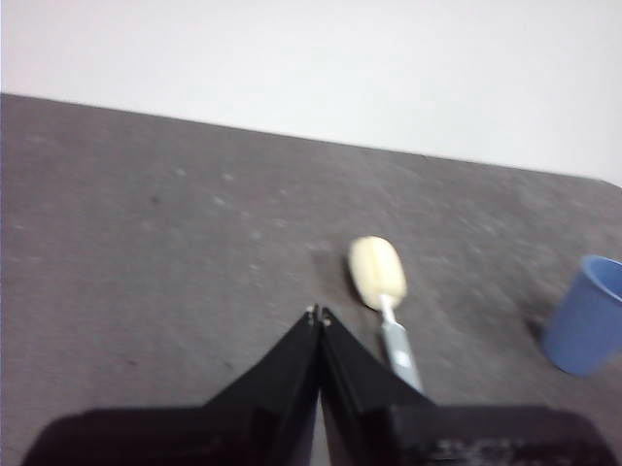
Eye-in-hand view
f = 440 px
1. Looking at this photo, what's the depth of the surface at (569, 334)? Give it in cm. Roughly is fine.
44 centimeters
2. Give me the depth of the surface at (6, 179). Give it in cm. Roughly is fine.
48 centimeters
3. How much is the distance from the surface at (227, 37) to the surface at (581, 80)? Give it in cm. Roughly is fine.
67 centimeters
4. Estimate the true distance between the surface at (81, 239) and the surface at (580, 25). Give it in cm. Roughly is fine.
87 centimeters
5. How far off is the surface at (569, 334) from the surface at (6, 179)? Give it in cm. Roughly is fine.
61 centimeters
